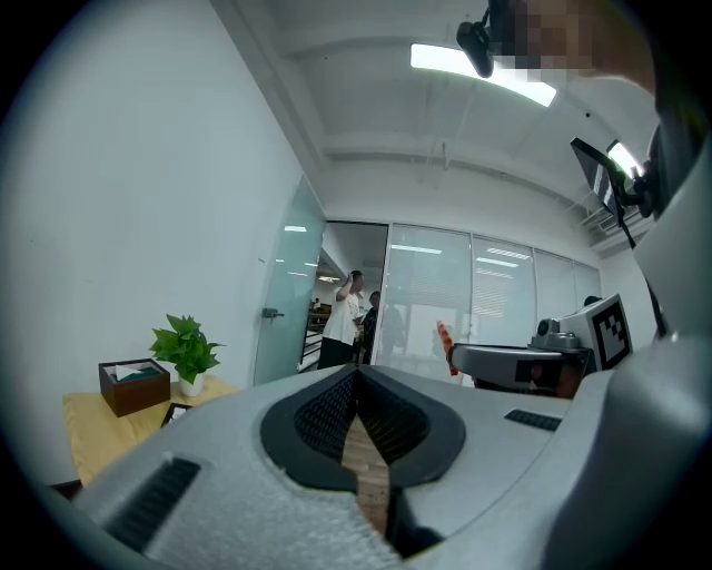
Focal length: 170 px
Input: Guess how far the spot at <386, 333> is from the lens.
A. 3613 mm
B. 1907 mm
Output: B
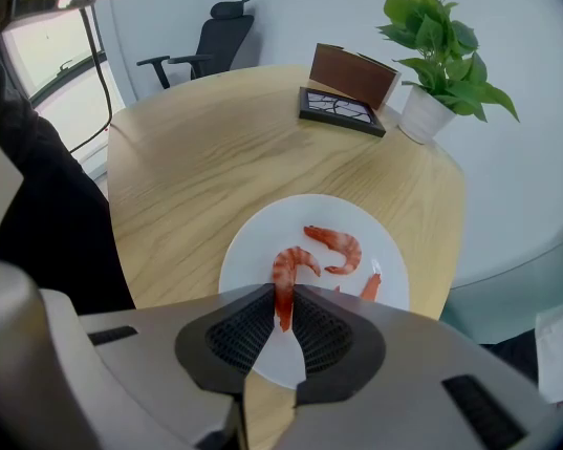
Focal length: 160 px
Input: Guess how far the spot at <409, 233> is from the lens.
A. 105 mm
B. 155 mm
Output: B
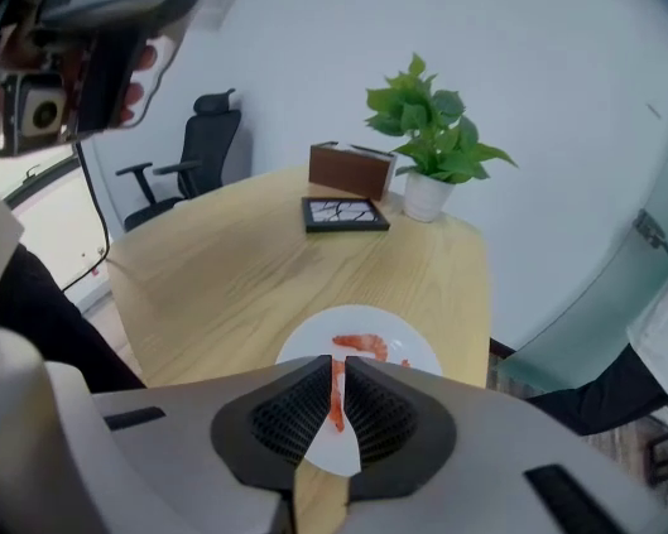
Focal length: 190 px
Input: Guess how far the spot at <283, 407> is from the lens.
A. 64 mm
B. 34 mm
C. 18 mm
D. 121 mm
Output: A
